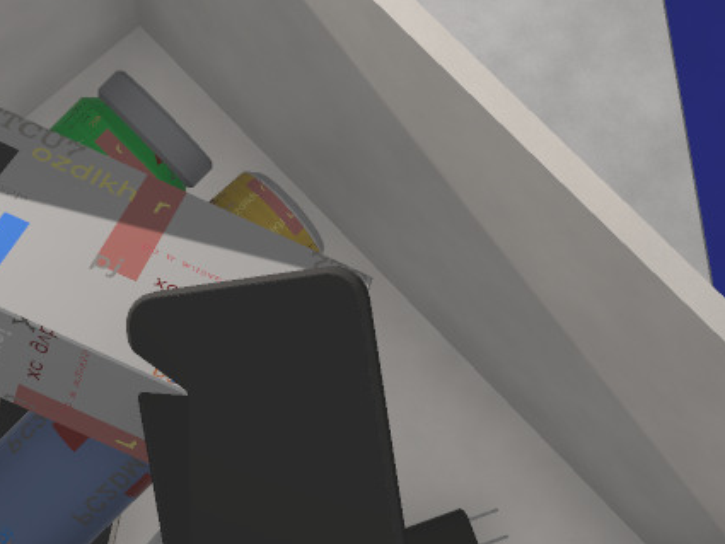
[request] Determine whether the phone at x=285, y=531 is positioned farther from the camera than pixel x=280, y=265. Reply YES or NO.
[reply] NO
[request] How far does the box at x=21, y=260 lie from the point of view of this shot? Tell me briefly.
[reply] Its depth is about 36.6 cm.
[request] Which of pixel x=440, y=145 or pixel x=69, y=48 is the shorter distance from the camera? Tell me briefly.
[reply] It's pixel x=440, y=145.
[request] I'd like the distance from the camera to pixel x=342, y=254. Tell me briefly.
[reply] It's roughly 57.9 cm from the lens.
